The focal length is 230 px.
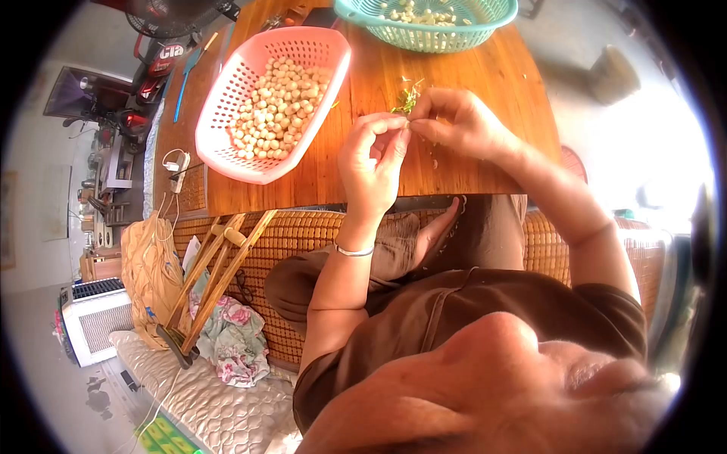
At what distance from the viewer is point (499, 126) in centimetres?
20.5

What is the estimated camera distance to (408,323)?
0.286m

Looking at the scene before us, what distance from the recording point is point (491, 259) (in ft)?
1.362

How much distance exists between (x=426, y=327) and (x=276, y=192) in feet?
1.021

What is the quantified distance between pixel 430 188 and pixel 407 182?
34 millimetres

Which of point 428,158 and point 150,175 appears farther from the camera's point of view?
point 150,175

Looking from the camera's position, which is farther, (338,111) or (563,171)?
(338,111)

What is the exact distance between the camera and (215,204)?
1.383 ft

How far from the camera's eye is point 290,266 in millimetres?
476

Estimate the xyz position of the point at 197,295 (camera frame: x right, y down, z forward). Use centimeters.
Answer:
(-62.9, 24.4, 75.5)

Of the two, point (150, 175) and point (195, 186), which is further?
point (150, 175)

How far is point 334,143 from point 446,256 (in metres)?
0.333

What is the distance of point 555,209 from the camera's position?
220 millimetres

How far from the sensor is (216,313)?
0.702 meters

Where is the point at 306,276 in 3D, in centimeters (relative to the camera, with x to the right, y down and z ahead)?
(-10.0, 8.6, 46.9)

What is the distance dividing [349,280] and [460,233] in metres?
0.279

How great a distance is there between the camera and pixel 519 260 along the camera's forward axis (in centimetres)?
42.3

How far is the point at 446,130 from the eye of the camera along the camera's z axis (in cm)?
21.9

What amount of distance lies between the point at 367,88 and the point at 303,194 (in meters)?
0.199

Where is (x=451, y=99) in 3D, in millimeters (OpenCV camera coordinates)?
(102, -143, 201)

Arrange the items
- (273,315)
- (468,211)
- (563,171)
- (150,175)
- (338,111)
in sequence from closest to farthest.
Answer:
1. (563,171)
2. (338,111)
3. (468,211)
4. (273,315)
5. (150,175)

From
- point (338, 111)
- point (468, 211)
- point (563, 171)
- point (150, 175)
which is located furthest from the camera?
point (150, 175)

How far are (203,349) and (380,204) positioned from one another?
0.957 metres
